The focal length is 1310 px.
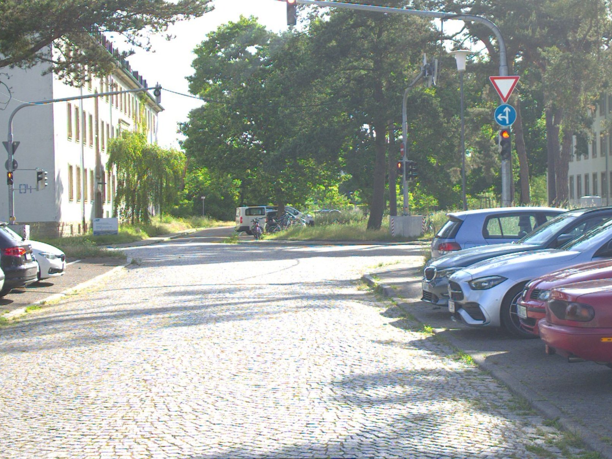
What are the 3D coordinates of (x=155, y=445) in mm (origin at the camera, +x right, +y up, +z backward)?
(-964, -1377, -8420)

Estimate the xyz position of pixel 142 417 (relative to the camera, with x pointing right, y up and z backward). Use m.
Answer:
(-1.17, -1.35, -9.43)

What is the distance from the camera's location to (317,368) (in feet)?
40.8

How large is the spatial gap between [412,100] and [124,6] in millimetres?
24781

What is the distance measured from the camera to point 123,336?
1567 centimetres

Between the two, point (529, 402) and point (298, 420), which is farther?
point (529, 402)

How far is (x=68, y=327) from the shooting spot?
1716 centimetres

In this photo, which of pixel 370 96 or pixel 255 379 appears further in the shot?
pixel 370 96

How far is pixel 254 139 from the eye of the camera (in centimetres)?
7510

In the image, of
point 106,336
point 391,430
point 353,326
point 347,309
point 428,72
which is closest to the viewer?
point 391,430

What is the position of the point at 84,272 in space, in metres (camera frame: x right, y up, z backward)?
(-5.47, -1.05, -32.34)

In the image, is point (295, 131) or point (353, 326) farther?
point (295, 131)

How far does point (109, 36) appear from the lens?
39.0 meters

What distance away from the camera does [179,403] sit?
33.2ft

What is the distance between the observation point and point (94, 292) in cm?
2578

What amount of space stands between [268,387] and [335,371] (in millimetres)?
1245

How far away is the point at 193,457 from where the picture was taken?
8.03 metres

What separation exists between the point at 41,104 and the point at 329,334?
45.6m

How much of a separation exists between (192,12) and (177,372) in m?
29.1

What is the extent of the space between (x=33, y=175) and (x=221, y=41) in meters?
15.8

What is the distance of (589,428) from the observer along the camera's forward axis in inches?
362

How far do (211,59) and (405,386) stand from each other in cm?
6727

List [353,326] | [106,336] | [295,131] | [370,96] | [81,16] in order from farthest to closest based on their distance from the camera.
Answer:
[295,131] > [370,96] > [81,16] > [353,326] > [106,336]
